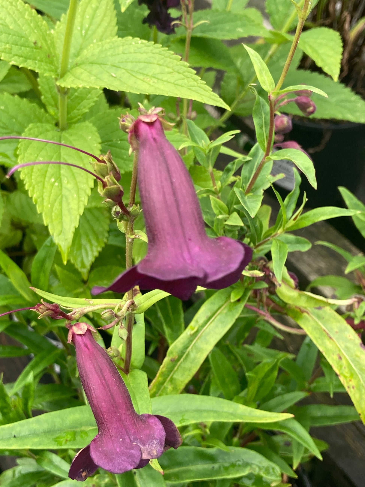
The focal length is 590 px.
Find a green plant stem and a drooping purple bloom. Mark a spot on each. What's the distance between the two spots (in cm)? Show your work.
Green plant stem: pixel (130, 261), depth: about 17.4 cm
Drooping purple bloom: pixel (175, 225), depth: about 14.7 cm
Gap in the image plane: about 1.7 cm
Depth gap = 17.4 - 14.7 = 2.7 cm
Straight-line distance = sqrt(gap in the image plane^2 + depth gap^2) = sqrt(1.7^2 + 2.7^2) = 3.2 cm
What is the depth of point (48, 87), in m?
0.227
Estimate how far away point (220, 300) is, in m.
0.222
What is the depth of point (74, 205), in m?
0.194
